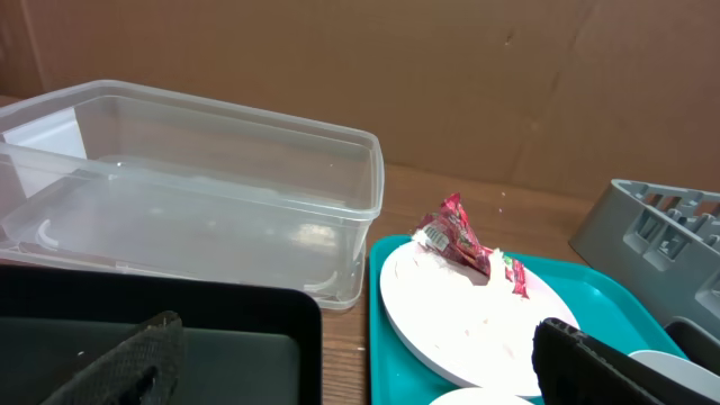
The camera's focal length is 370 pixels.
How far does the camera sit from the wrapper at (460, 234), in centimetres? I'd estimate 36.2 cm.
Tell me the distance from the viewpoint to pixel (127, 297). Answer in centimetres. Maybe 25.5 cm.
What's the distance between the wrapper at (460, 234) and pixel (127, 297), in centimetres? Around 28.6 cm, point to point.
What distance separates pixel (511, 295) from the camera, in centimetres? 36.9 cm or so.
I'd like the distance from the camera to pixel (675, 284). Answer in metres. Roughly 0.375 m.
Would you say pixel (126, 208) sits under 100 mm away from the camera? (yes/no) no
